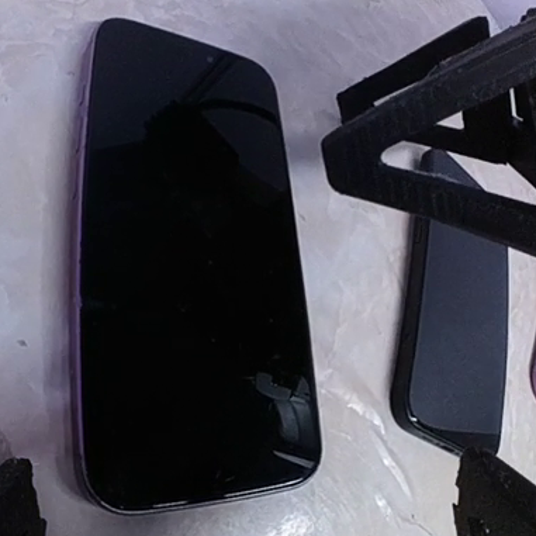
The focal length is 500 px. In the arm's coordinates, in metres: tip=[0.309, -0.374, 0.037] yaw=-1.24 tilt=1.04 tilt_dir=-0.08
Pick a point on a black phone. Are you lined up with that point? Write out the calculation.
Black phone: pixel (197, 414)
Where the gripper would land if lowered straight down: (193, 486)
Gap right in the image ≈ 0.000 m
Gap up in the image ≈ 0.018 m
Image right, in the arm's axes = (cos(yaw), sin(yaw)) = (cos(-1.24), sin(-1.24)) = (0.325, -0.946)
Image up, in the arm's axes = (-sin(yaw), cos(yaw)) = (0.946, 0.325)
Move = gap right · image right + gap up · image up = 0.000 · (0.325, -0.946) + 0.018 · (0.946, 0.325) = (0.017, 0.006) m
New position = tip + move = (0.309, -0.374) + (0.017, 0.006) = (0.326, -0.368) m
Distance to move = √(0.017² + 0.006²) = 0.018 m
Lined up (within 0.02 m)? 0.018 < 0.02, so yes
